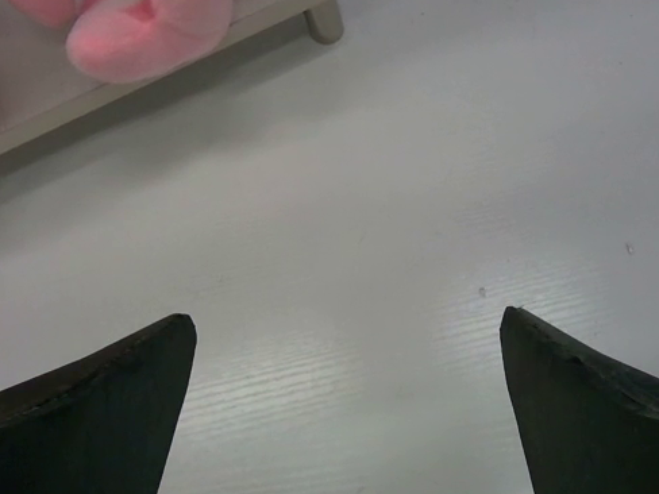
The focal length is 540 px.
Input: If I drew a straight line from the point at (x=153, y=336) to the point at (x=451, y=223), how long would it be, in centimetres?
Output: About 24.1 cm.
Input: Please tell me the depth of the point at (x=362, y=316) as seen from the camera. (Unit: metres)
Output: About 0.328 m.
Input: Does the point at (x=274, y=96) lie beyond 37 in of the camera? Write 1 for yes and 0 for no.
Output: 0
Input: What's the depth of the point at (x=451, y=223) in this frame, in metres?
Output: About 0.333 m.
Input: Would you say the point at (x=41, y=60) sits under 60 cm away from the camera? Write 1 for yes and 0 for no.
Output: 1
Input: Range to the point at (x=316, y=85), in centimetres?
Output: About 38.0 cm.
